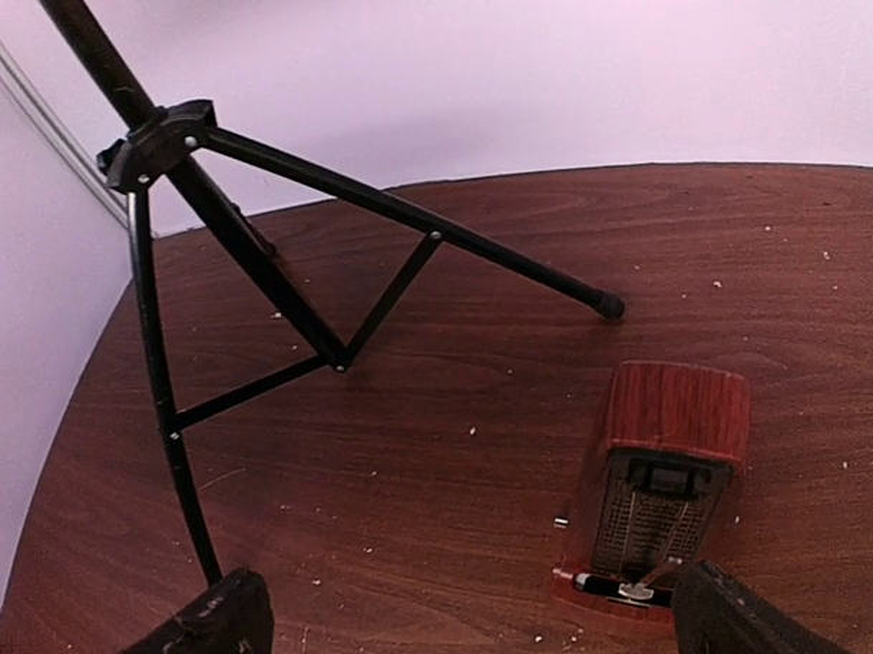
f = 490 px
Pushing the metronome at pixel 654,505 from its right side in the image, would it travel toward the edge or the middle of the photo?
The middle.
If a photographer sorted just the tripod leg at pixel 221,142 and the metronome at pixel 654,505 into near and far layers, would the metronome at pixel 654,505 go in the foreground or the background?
The foreground.
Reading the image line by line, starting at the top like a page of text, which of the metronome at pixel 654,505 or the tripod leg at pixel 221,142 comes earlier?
The tripod leg.
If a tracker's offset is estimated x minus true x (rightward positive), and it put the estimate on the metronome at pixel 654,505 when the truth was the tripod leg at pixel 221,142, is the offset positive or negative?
Positive.
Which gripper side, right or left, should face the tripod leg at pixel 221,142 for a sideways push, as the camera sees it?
Left.
